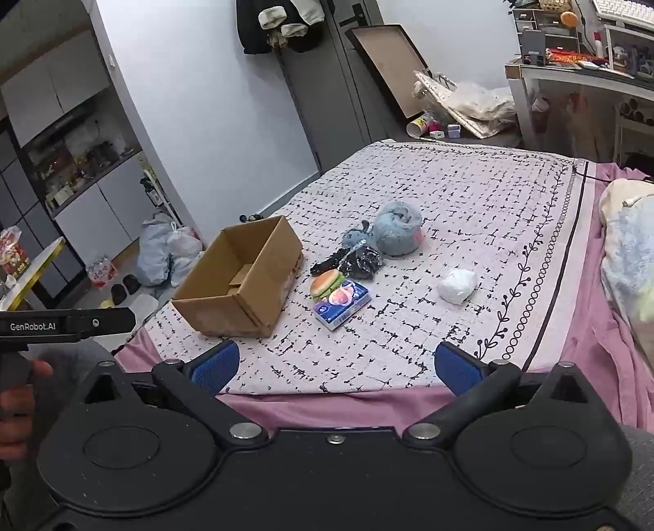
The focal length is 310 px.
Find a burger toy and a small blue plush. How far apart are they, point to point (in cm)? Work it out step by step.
Burger toy: pixel (326, 284), depth ~ 43.5 cm
Small blue plush: pixel (356, 239), depth ~ 52.4 cm
Difference in the image plane ~ 8.7 cm
Depth difference = 52.4 - 43.5 = 8.9 cm
Distance = sqrt(difference in the image plane**2 + depth difference**2) = sqrt(8.7**2 + 8.9**2) = 12.4 cm
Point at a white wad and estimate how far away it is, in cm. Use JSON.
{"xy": [457, 285], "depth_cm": 34.7}
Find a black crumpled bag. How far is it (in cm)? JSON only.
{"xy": [360, 262], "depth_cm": 45.9}
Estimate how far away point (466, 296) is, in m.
0.35
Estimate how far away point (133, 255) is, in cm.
210.4
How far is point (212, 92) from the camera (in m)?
1.31
